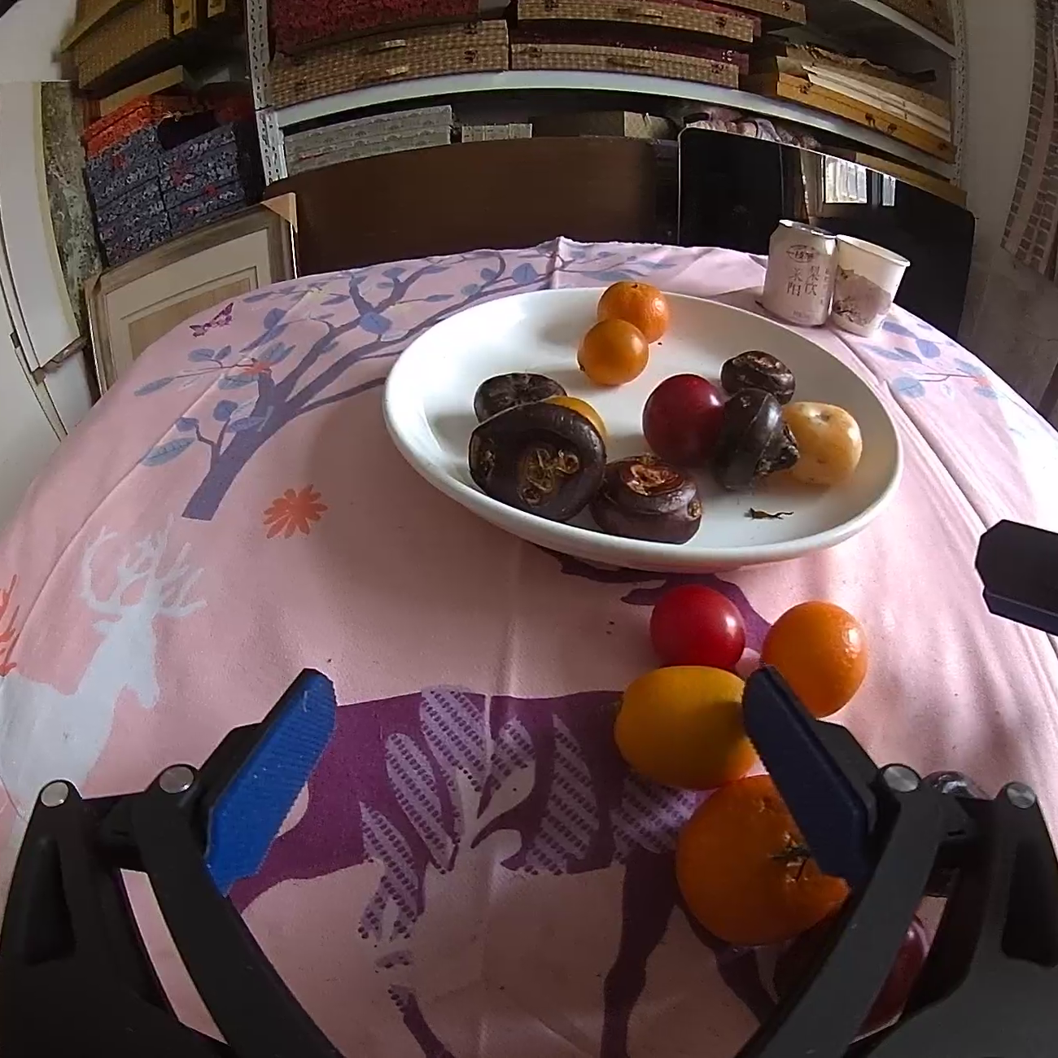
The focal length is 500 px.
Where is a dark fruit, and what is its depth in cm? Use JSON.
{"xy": [646, 497], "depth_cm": 16.6}
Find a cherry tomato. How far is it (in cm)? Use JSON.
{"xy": [696, 626], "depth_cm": 14.0}
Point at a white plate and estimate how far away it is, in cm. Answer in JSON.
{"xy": [528, 332], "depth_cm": 30.1}
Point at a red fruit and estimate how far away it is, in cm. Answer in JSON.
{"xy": [682, 413], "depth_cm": 19.7}
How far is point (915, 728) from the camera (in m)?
0.13
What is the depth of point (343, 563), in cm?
18.8
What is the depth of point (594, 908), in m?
0.10
